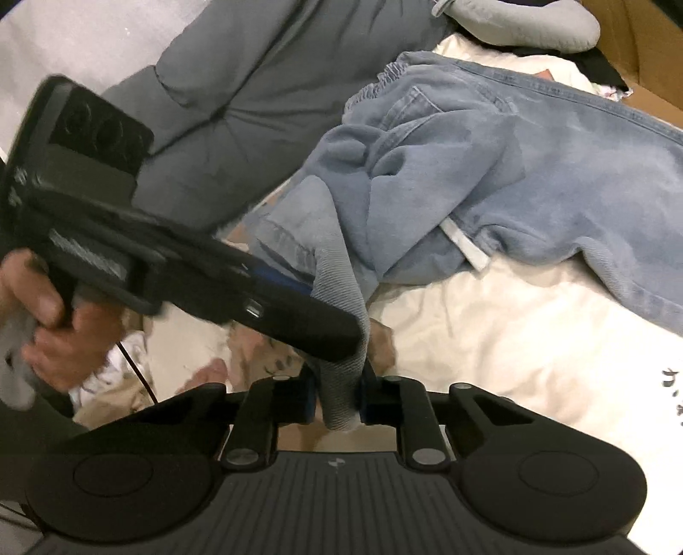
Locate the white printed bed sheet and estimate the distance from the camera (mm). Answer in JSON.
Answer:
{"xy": [490, 362], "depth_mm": 215}

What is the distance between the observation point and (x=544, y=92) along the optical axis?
0.277 metres

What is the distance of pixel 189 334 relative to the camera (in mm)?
436

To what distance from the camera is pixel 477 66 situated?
325mm

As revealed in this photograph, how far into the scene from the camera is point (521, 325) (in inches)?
8.45

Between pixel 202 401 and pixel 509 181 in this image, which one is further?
pixel 509 181

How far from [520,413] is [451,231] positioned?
22.4 centimetres

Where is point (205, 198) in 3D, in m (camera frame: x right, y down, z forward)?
(-0.256, -0.178, 0.581)

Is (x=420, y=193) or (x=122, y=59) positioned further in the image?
(x=122, y=59)

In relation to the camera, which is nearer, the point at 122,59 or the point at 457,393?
the point at 457,393

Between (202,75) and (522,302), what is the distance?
1.910 feet

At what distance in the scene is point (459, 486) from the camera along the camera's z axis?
0.046m

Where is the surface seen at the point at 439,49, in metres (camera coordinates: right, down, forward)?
(0.191, -0.423, 0.417)

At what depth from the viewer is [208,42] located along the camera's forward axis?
1.286ft

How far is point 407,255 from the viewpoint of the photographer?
0.902ft

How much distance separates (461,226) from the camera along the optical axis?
0.878 ft

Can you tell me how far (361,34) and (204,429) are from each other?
61.3cm

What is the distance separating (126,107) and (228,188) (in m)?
0.283
